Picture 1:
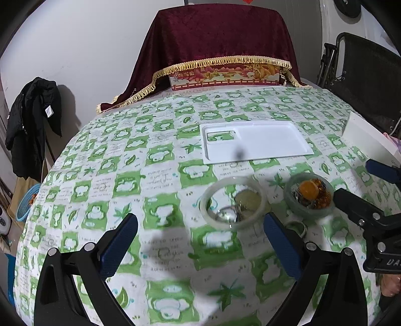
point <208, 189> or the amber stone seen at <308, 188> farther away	point <208, 189>
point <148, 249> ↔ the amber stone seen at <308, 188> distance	17.6 cm
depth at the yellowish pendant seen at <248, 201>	16.3 cm
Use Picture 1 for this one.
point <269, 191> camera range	16.8 cm
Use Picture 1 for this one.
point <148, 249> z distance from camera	13.0 cm
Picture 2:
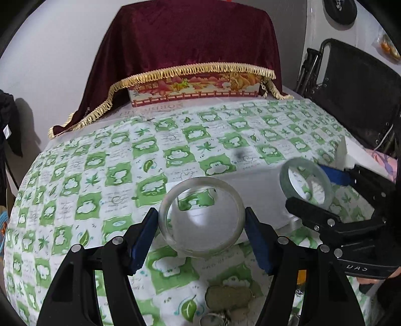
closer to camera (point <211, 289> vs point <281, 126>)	point <211, 289>
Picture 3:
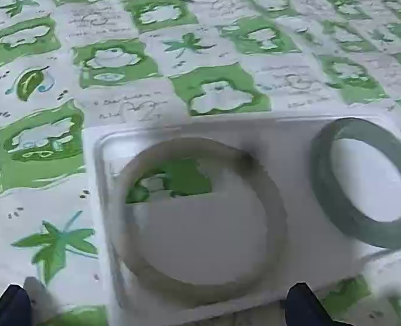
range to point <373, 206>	16.1 cm
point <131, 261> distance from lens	12.1 cm
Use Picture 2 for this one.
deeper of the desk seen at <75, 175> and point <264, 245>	the desk seen at <75, 175>
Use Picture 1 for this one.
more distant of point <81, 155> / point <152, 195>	point <81, 155>
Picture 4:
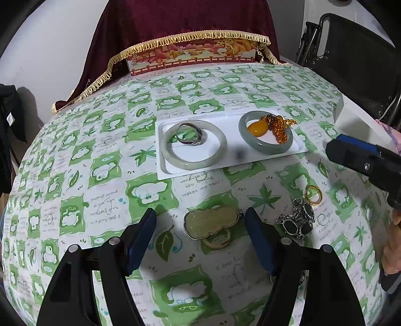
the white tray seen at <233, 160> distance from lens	15.4 cm
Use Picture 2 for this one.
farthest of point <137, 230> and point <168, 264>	point <168, 264>
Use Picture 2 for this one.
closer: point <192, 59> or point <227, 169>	point <227, 169>
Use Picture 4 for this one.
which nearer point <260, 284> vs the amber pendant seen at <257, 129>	point <260, 284>
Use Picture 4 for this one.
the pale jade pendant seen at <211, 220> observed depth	11.9 cm
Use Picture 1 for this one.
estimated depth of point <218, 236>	13.7 cm
